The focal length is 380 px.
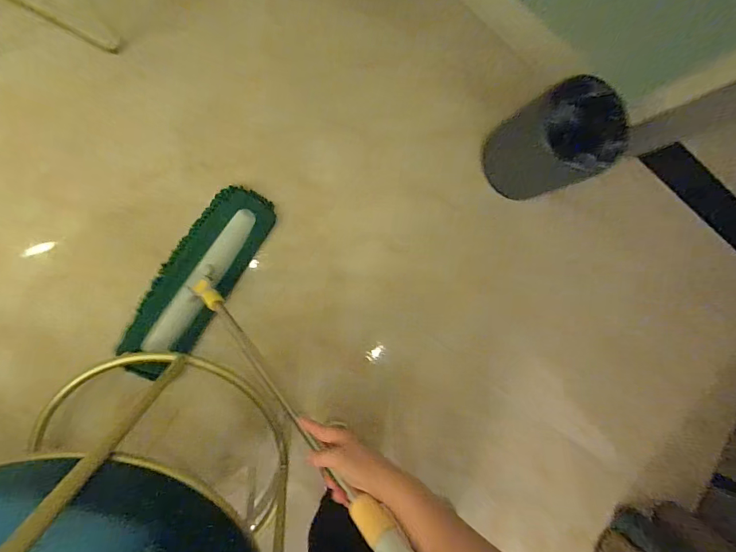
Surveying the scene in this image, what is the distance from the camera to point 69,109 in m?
0.867

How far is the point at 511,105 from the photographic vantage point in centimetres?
99.2

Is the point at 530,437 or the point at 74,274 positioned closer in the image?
the point at 74,274

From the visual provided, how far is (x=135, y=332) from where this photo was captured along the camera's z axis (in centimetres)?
84.7

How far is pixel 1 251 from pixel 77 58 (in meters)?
0.488

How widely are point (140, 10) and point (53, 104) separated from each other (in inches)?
11.54

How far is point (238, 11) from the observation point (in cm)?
89.9

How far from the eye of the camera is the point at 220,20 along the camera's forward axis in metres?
0.897

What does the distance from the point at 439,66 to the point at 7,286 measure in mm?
1211

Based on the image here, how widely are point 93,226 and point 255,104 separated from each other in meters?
0.510

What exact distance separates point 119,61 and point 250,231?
0.470 meters

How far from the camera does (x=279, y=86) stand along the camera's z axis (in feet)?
3.239

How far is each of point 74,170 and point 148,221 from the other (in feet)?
0.656

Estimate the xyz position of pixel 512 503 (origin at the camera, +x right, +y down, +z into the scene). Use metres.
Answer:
(0.394, 0.623, 1.039)

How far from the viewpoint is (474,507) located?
1028 mm

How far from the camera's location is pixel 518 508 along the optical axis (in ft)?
3.403

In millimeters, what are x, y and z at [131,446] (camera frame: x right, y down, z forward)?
(-487, 352, 757)

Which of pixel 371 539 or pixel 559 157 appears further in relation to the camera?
pixel 559 157

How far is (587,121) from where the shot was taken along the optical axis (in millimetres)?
901

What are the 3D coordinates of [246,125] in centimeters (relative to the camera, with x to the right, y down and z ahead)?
(-31.4, -39.0, 98.7)
